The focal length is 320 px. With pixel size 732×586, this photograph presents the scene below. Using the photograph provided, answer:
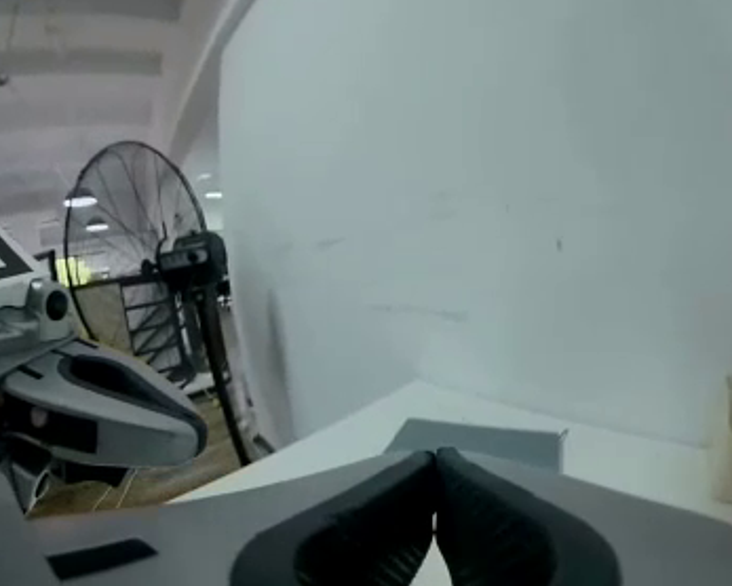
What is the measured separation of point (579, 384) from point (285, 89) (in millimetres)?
1188

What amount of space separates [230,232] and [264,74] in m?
0.806

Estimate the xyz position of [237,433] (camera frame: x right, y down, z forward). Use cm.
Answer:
(-54.9, 57.7, 127.2)

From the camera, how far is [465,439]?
15.98 inches

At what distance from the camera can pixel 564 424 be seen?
0.406m

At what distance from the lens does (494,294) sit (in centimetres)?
49.3

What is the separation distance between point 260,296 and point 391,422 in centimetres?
105.0

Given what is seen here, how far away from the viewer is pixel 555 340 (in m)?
0.418

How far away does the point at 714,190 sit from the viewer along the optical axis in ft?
0.739

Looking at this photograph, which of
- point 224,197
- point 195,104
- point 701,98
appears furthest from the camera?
point 195,104

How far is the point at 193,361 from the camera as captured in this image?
3018 millimetres

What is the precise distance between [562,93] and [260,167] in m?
1.134

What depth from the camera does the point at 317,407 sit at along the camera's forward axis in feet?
3.774

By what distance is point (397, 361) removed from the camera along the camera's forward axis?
72.5 cm

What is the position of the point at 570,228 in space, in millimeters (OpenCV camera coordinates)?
(280, -91, 378)

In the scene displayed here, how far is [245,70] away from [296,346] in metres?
1.269

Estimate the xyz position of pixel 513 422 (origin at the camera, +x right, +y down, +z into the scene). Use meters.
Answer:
(0.225, 0.208, 0.445)

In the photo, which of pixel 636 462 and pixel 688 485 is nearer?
pixel 688 485

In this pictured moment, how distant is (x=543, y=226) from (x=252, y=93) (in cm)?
136.6

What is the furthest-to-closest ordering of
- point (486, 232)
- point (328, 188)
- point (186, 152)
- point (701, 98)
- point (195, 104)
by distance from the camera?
point (186, 152) → point (195, 104) → point (328, 188) → point (486, 232) → point (701, 98)

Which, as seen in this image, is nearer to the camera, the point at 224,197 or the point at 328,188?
the point at 328,188

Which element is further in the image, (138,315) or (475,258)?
(138,315)

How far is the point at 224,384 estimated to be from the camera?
1.239 meters
